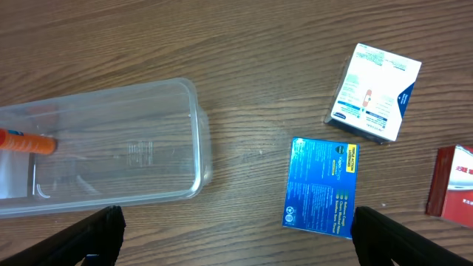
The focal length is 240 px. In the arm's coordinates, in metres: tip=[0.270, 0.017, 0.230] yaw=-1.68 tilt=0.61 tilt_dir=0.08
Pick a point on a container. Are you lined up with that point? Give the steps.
Container: at (130, 159)
Going straight down, the gripper lands at: (257, 187)
Error right in the picture ≈ -0.193 m
Error up in the picture ≈ 0.038 m
Picture right, in the arm's axes = (cos(yaw), sin(yaw)) = (cos(-1.68), sin(-1.68)) = (-0.109, -0.994)
Picture up, in the arm's axes = (-sin(yaw), cos(yaw)) = (0.994, -0.109)
Move = error right × picture right + error up × picture up = -0.193 × (-0.109, -0.994) + 0.038 × (0.994, -0.109) = (0.059, 0.188) m
Target = tip + move = (0.270, 0.017) + (0.059, 0.188) = (0.329, 0.205) m
Distance to move = √(0.059² + 0.188²) = 0.197 m
Lined up (within 0.02 m)? 0.197 ≥ 0.02, so no
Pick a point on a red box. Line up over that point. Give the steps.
Red box: at (451, 196)
Going straight down, the gripper lands at: (257, 187)
Error right in the picture ≈ 0.221 m
Error up in the picture ≈ -0.005 m
Picture right, in the arm's axes = (cos(yaw), sin(yaw)) = (cos(-1.68), sin(-1.68)) = (-0.109, -0.994)
Picture up, in the arm's axes = (-sin(yaw), cos(yaw)) = (0.994, -0.109)
Move = error right × picture right + error up × picture up = 0.221 × (-0.109, -0.994) + (-0.005) × (0.994, -0.109) = (-0.029, -0.219) m
Target = tip + move = (0.270, 0.017) + (-0.029, -0.219) = (0.241, -0.202) m
Distance to move = √((-0.029)² + (-0.219)²) = 0.221 m
Lined up before moving (within 0.02 m)? 0.221 ≥ 0.02, so no
